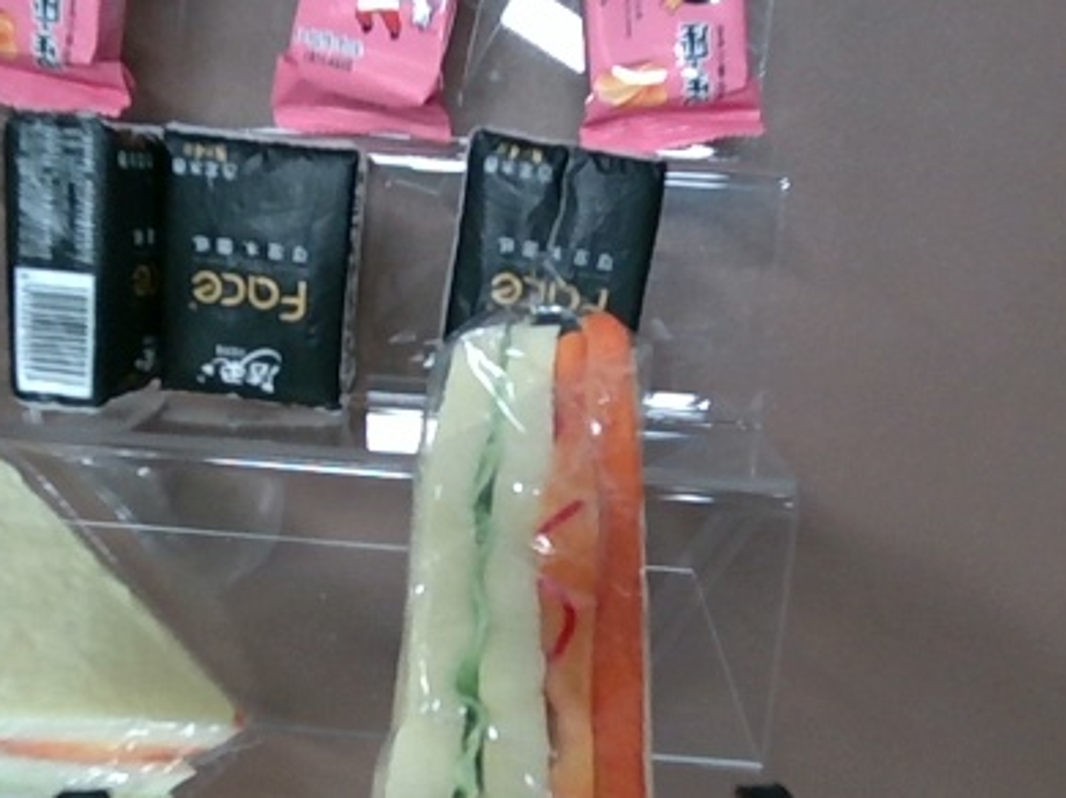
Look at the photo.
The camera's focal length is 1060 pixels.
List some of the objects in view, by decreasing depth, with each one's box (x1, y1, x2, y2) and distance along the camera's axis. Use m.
black tissue packet: [161, 128, 361, 407]; 0.286 m
black tissue packet: [446, 131, 667, 336]; 0.282 m
black tissue packet: [5, 112, 167, 407]; 0.262 m

